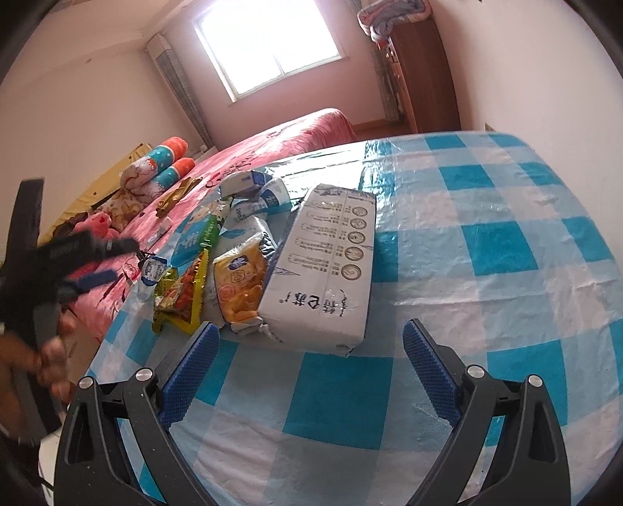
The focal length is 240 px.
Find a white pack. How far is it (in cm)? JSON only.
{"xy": [322, 273], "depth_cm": 12.8}
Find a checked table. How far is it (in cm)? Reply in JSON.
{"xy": [486, 248], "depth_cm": 14.7}
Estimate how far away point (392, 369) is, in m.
0.119
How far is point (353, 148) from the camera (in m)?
0.366
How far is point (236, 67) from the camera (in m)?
2.089
